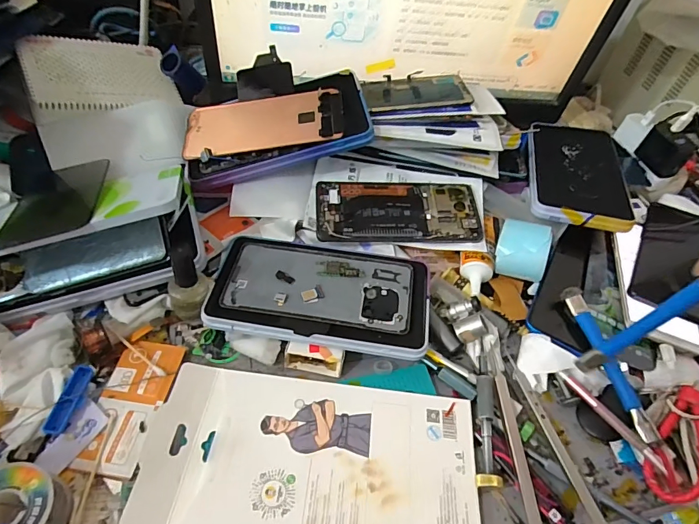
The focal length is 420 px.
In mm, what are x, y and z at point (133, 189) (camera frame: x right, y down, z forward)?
(-184, -62, 360)

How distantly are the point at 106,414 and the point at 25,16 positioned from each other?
41.7cm

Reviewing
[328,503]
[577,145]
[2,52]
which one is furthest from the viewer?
[577,145]

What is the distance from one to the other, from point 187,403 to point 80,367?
0.09m

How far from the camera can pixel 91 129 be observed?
431mm

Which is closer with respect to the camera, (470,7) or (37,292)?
(37,292)

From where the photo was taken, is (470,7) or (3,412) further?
(470,7)

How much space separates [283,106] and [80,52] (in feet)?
0.74

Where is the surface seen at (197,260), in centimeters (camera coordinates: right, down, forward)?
(-13.3, -0.1, 37.0)

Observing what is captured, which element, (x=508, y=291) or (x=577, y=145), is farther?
(x=577, y=145)

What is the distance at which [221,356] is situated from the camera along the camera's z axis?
35.5cm

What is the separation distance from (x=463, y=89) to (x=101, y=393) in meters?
0.46

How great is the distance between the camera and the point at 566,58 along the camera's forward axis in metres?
0.49

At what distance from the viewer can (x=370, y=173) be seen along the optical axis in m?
0.46

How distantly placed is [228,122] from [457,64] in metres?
0.27

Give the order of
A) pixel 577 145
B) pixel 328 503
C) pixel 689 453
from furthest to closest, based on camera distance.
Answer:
pixel 577 145
pixel 689 453
pixel 328 503

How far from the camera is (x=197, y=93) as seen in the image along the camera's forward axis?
0.51 m

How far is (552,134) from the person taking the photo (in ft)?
1.80

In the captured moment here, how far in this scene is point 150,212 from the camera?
0.32 meters

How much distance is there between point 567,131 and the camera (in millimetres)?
555

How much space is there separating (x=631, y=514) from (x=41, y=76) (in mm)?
635

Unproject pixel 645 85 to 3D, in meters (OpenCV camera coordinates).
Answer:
(0.426, -0.253, 0.607)

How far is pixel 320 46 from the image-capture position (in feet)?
1.51
